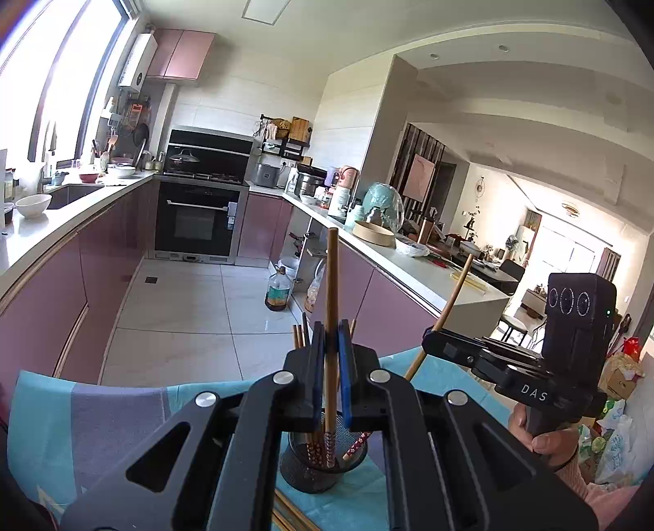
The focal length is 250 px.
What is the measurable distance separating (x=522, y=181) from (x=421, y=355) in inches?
207.75

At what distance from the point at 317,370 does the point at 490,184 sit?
17.394 ft

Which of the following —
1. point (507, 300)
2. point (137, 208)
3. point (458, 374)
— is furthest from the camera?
point (137, 208)

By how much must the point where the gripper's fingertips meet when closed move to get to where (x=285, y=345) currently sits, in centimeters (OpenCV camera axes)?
(-27.0, 48.9, 140.2)

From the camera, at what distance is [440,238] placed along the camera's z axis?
103.22 inches

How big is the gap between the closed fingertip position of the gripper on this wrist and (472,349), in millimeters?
114

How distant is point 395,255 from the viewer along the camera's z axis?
3.628 ft

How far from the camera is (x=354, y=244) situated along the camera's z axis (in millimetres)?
1198

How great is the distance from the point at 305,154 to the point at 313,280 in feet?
5.194

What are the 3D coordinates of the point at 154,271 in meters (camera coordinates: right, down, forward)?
(-1.476, 0.066, 1.770)

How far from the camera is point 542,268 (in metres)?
3.767

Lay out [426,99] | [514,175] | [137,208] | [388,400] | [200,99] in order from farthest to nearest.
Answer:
[514,175]
[426,99]
[200,99]
[137,208]
[388,400]

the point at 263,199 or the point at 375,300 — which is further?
the point at 263,199

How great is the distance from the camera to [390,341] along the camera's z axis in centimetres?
95.7

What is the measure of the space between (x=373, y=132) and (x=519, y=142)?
220.6cm

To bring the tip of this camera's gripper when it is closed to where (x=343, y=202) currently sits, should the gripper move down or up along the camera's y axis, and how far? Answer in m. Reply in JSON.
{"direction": "up", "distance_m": 0.472}

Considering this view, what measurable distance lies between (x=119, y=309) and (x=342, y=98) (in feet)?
8.269

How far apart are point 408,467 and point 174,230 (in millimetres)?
2380

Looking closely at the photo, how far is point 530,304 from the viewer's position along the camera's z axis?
11.115 ft

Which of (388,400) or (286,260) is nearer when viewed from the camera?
(388,400)

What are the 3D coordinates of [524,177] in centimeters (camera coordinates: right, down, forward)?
(322.9, -141.5, 302.4)

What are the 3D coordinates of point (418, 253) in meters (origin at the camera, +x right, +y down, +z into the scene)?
(0.422, -0.044, 1.129)

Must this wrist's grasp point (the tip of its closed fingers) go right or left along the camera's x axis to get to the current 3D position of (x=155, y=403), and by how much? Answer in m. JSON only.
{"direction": "left", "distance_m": 0.242}

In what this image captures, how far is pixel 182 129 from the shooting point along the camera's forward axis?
74.88 inches

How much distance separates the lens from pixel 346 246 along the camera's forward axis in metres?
1.296

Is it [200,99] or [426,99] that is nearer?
[200,99]

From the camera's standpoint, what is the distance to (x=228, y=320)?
1.577 m
